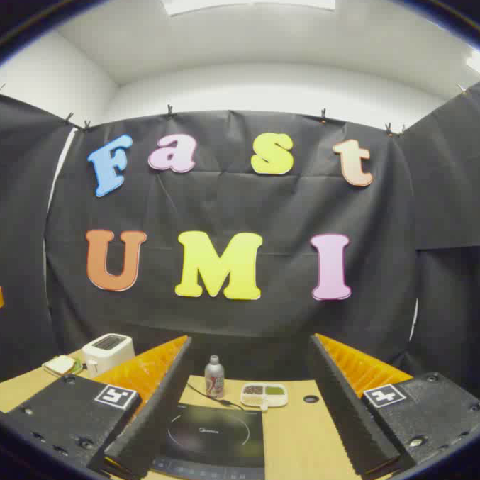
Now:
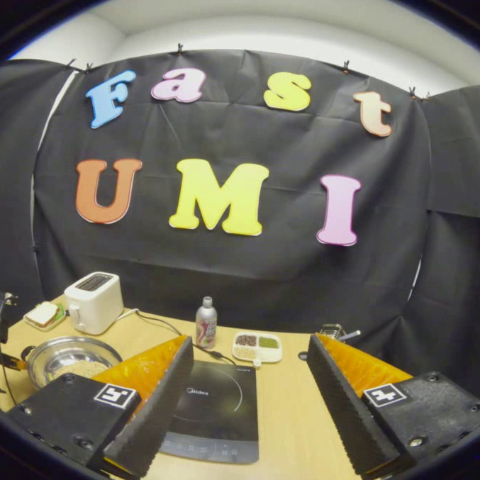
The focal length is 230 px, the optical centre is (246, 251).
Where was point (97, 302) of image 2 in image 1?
[113, 359]
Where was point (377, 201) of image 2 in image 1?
[367, 252]
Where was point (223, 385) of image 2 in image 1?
[232, 425]
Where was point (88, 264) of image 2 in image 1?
[103, 327]
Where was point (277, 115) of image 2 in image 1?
[265, 180]
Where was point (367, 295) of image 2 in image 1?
[368, 340]
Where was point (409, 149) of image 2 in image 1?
[391, 193]
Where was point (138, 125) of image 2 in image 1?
[139, 196]
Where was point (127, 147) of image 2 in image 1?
[131, 217]
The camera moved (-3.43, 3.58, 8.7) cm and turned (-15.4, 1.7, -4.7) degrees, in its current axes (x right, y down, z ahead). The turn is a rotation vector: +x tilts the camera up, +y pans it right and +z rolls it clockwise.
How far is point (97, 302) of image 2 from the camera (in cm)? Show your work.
In image 1: (113, 359)
Lens distortion: too large to triangulate
Depth ≈ 59.7 cm
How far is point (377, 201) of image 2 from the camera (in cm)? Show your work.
In image 1: (367, 252)
Lens distortion: too large to triangulate
Depth ≈ 84.1 cm
